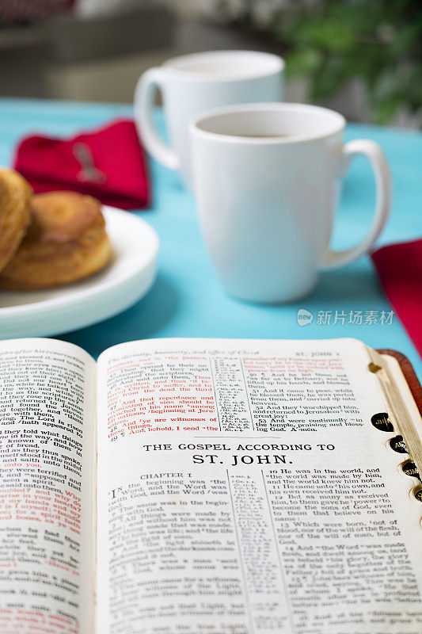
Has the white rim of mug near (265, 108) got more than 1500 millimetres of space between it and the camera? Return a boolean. false
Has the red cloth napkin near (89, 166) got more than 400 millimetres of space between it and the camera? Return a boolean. true
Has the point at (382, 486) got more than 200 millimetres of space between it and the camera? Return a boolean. true
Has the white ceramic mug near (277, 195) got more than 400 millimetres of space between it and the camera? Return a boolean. true
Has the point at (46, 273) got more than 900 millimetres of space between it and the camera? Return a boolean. false
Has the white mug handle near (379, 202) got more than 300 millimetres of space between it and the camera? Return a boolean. true
